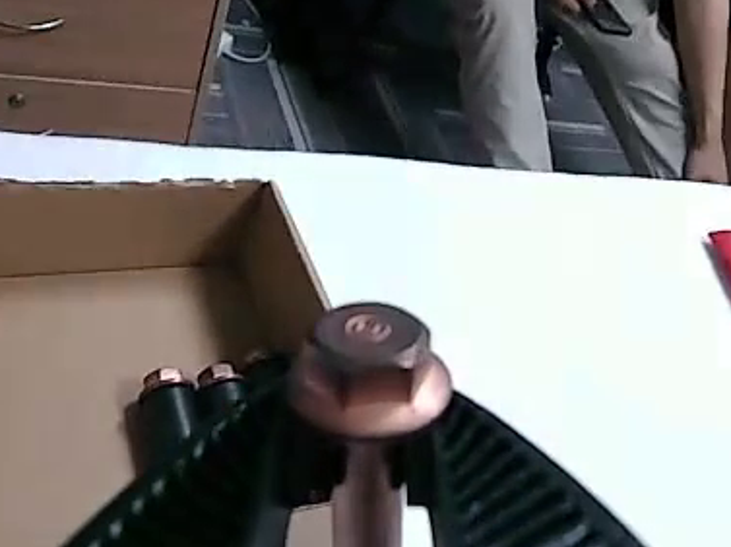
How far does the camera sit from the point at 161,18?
1146mm

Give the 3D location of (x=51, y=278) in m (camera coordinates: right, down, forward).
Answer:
(-0.129, 0.002, 0.369)

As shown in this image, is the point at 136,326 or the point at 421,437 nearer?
the point at 421,437

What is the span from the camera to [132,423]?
334 millimetres

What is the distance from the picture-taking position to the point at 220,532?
0.096 m

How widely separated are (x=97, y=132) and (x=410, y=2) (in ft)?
2.355

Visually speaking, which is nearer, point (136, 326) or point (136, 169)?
point (136, 326)

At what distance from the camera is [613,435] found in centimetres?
40.0

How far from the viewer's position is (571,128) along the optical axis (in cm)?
194.3

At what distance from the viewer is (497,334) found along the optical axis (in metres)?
0.425

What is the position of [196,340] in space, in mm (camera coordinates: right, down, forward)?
(-70, 28, 369)

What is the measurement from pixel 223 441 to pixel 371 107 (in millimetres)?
1639

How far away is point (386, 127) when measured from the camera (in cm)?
168.1

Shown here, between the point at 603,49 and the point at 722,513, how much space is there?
1147mm

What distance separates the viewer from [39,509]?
0.301 metres

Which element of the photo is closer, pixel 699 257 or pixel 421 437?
pixel 421 437

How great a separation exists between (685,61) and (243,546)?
58.24 inches

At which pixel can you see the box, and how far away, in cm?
(2, 359), 33.7 cm
